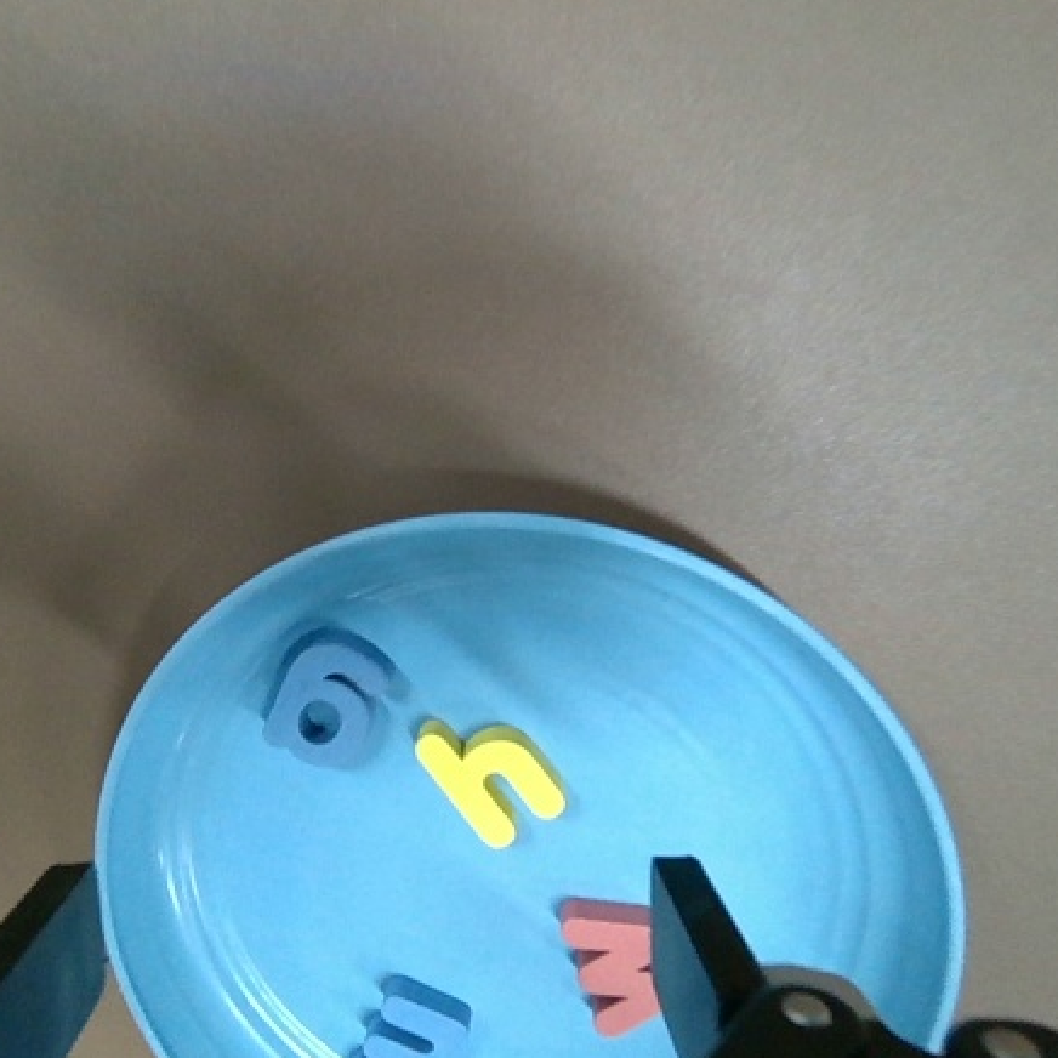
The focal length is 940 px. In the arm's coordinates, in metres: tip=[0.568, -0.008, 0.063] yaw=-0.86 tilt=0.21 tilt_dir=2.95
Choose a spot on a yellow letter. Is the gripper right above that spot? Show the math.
Yellow letter: at (501, 751)
Going straight down, the gripper lands at: (431, 726)
Gap right in the image ≈ 0.017 m
Gap up in the image ≈ -0.005 m
Image right, in the arm's axes = (cos(yaw), sin(yaw)) = (cos(-0.86), sin(-0.86)) = (0.652, -0.758)
Image up, in the arm's axes = (-sin(yaw), cos(yaw)) = (0.758, 0.652)
Move = gap right * image right + gap up * image up = 0.017 * (0.652, -0.758) + (-0.005) * (0.758, 0.652) = (0.007, -0.016) m
Target = tip + move = (0.568, -0.008) + (0.007, -0.016) = (0.575, -0.024) m
Distance to move = sqrt(0.007^2 + (-0.016)^2) = 0.017 m
Lined up (within 0.02 m)? 0.017 < 0.02, so yes
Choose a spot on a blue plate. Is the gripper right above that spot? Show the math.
Blue plate: at (275, 884)
Going straight down, the gripper lands at: (431, 726)
Gap right in the image ≈ -0.042 m
Gap up in the image ≈ -0.049 m
Image right, in the arm's axes = (cos(yaw), sin(yaw)) = (cos(-0.86), sin(-0.86)) = (0.652, -0.758)
Image up, in the arm's axes = (-sin(yaw), cos(yaw)) = (0.758, 0.652)
Move = gap right * image right + gap up * image up = -0.042 * (0.652, -0.758) + (-0.049) * (0.758, 0.652) = (-0.065, 0.000) m
Target = tip + move = (0.568, -0.008) + (-0.065, 0.000) = (0.503, -0.008) m
Distance to move = sqrt((-0.065)^2 + 0.000^2) = 0.065 m
Lined up (within 0.02 m)? 0.065 >= 0.02, so no
